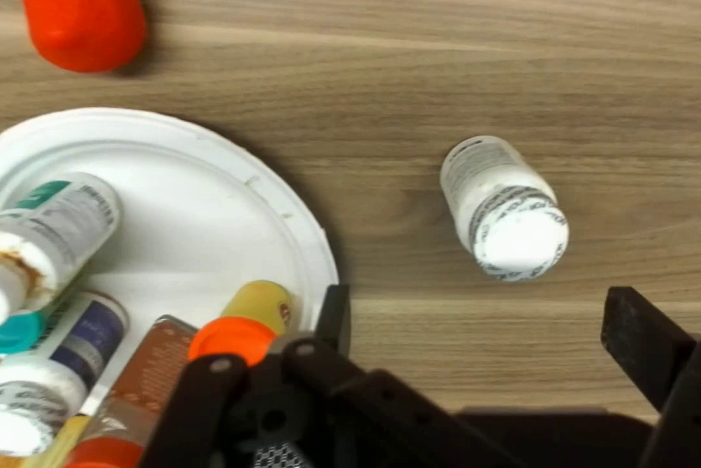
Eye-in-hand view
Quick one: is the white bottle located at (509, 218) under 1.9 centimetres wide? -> Nope
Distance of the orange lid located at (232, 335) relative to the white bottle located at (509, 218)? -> 15.7 centimetres
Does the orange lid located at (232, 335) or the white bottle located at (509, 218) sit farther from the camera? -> The orange lid
